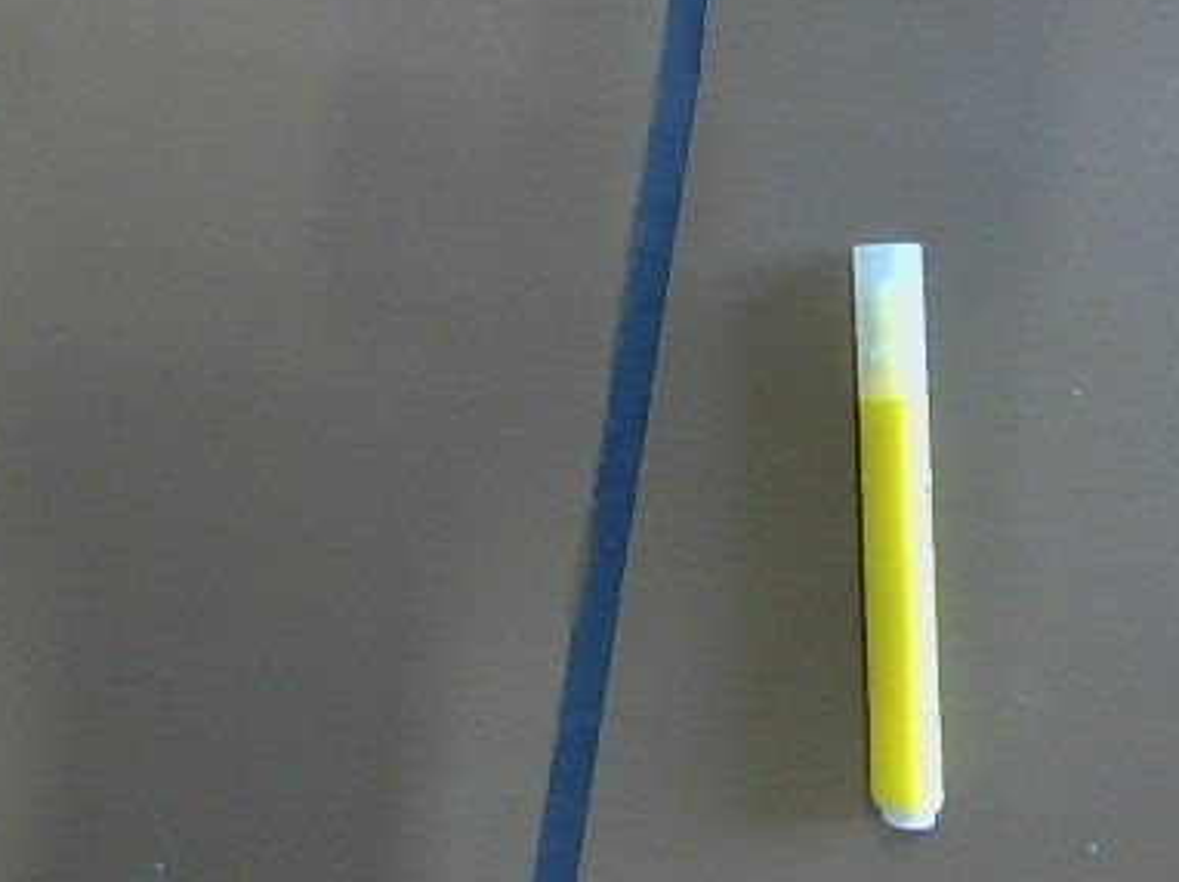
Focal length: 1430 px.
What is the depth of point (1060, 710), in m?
0.332
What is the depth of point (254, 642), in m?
0.342
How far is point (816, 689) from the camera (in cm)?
33.5
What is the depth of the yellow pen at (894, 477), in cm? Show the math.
True span ≈ 13.4 cm
Opposite edges: (885, 244), (908, 829)
Apparent span = √((908 - 885)² + (829 - 244)²) = 585 px
Distance = focal length · true span / apparent span = 1430 · 13.4 / 585 = 32.8 cm
